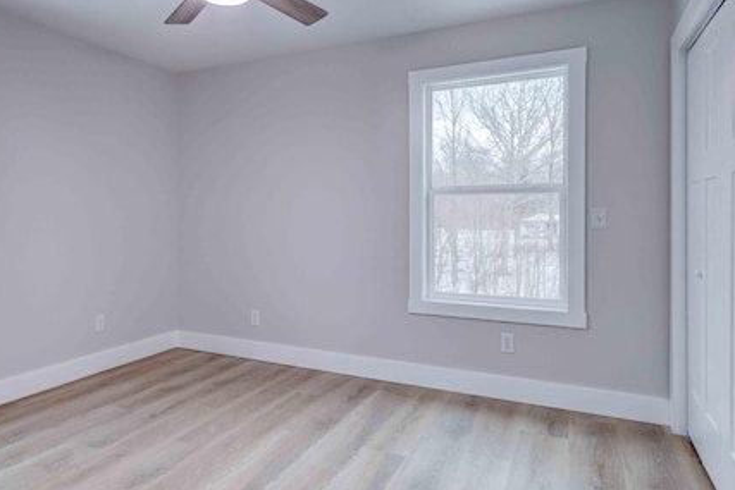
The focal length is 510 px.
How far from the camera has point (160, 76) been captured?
430cm

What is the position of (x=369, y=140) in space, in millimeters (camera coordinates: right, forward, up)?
(-3, 3861, 797)

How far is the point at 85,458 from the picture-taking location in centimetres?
247

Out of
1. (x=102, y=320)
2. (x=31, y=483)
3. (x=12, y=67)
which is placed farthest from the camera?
(x=102, y=320)

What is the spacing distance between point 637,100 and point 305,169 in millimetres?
2271

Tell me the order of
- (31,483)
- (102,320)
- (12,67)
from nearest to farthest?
(31,483), (12,67), (102,320)

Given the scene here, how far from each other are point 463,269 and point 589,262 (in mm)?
783

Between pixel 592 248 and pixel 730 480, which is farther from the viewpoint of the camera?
pixel 592 248

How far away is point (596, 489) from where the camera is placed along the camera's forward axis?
2.46 metres

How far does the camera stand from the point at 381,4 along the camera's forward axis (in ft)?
10.3

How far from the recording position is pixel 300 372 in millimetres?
4001

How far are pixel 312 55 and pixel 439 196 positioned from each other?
151 cm

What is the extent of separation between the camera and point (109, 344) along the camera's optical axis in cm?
389

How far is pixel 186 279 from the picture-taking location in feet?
15.0

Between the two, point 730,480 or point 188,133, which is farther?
point 188,133

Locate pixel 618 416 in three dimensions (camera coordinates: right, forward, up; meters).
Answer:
(1.47, 3.31, -1.02)

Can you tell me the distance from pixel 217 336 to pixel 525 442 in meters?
2.66

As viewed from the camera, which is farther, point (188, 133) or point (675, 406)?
point (188, 133)

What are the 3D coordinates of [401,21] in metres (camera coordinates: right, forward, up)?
(0.22, 3.45, 1.51)

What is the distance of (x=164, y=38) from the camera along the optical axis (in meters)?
3.56

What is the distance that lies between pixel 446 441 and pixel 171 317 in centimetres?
278

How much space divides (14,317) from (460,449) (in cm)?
289

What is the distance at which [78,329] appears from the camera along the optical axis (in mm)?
3629
